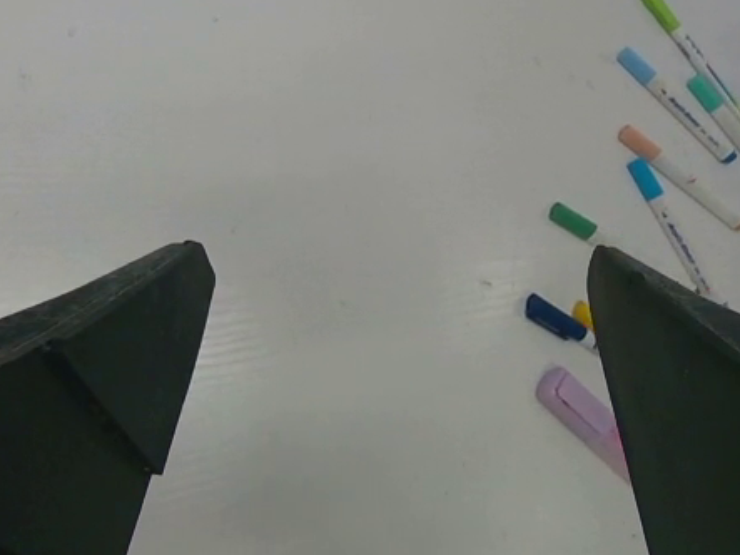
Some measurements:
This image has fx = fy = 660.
If you stood beside the camera facing the same way as the lens, which side is the dark blue cap at (x=540, y=313) on, right or left? right
Is it false that the dark blue cap at (x=540, y=313) sits left of the photo's centre? yes
Does dragging the light blue cap at (x=630, y=59) leftward take it away from the middle of the image? no
From the camera's view, does the light blue cap at (x=630, y=59) add to the count of things on the gripper's right side? yes
